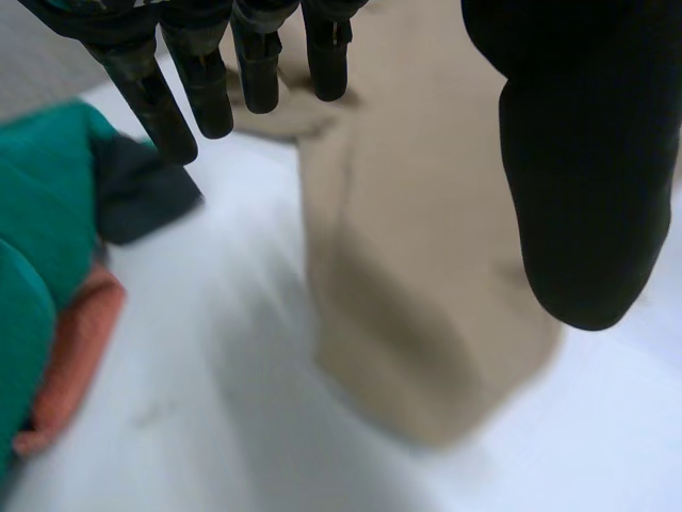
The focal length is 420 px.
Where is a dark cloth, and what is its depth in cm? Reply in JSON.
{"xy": [144, 197], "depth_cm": 34.0}
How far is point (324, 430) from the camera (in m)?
0.212
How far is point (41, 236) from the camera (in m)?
0.268
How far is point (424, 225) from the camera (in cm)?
27.6
